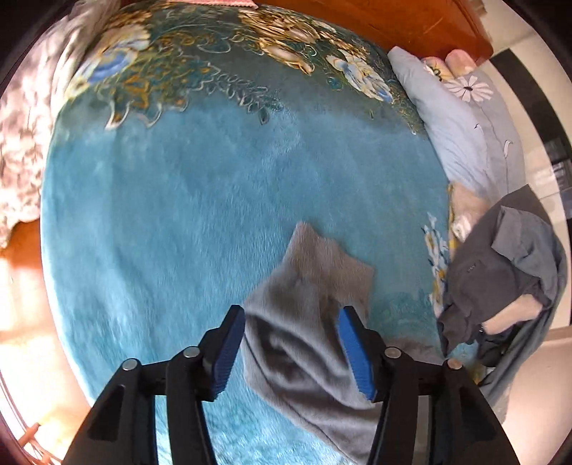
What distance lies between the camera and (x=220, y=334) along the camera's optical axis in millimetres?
84

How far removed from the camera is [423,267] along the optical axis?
0.327 m

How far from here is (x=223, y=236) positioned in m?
0.193

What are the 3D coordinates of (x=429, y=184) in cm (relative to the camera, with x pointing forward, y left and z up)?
(39.1, -30.8, 14.5)

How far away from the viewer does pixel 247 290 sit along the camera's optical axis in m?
0.194

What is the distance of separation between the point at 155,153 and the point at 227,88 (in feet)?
0.445

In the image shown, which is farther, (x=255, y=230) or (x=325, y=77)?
(x=325, y=77)

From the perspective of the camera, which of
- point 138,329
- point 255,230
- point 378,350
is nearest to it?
point 378,350

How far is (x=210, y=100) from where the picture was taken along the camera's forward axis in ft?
0.687

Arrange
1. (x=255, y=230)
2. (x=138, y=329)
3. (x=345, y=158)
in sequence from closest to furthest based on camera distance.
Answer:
(x=138, y=329), (x=255, y=230), (x=345, y=158)

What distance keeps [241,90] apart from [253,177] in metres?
0.142

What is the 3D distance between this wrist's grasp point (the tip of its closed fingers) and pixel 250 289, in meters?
0.072

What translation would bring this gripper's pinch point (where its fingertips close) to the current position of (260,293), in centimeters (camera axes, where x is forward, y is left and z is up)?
(6.0, 2.4, -0.2)

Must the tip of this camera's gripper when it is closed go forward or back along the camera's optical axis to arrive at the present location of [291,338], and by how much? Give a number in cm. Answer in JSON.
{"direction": "forward", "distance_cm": 5.7}

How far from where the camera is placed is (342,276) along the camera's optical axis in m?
0.236

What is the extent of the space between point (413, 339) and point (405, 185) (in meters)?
0.265

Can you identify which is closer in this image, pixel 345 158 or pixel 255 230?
pixel 255 230

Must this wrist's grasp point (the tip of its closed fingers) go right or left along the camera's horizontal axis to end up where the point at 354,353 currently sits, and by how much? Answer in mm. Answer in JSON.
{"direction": "right", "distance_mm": 29}

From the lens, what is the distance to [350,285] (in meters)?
0.238

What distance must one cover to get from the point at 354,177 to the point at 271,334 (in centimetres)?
23.1

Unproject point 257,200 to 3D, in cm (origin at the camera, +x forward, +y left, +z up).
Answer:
(21.5, 3.0, 5.1)

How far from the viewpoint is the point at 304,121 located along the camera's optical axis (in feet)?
0.877

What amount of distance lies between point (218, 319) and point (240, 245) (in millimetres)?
70

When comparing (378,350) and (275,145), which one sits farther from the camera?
(275,145)

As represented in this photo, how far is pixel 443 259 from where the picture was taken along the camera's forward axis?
366 millimetres

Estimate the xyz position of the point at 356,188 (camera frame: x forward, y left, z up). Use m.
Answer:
(0.284, -0.095, 0.087)

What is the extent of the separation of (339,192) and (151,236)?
0.716 ft
